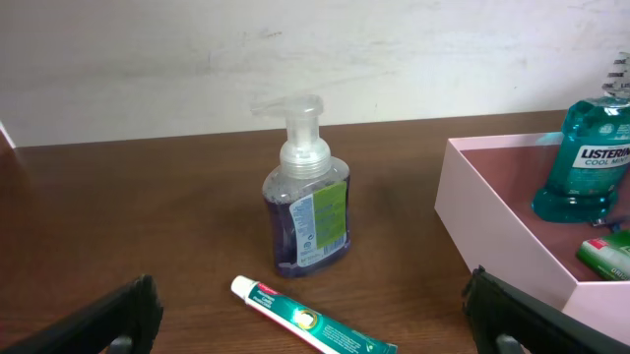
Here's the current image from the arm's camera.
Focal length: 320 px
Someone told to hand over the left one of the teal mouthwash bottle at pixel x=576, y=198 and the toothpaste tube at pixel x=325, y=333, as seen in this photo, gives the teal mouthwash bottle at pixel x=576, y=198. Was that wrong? yes
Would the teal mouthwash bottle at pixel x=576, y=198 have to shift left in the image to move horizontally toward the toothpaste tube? yes
